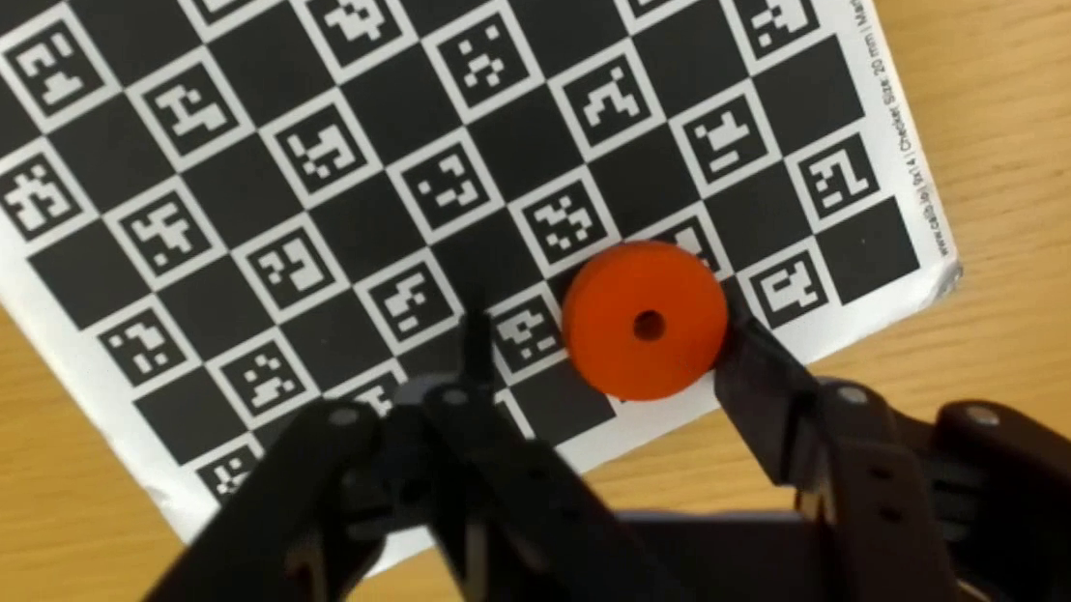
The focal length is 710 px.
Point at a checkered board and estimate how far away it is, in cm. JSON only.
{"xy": [271, 129], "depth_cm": 15.3}
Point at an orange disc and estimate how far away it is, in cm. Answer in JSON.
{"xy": [645, 315], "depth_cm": 16.2}
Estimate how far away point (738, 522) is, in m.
0.096
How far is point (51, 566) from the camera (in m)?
0.208
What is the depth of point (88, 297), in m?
0.161
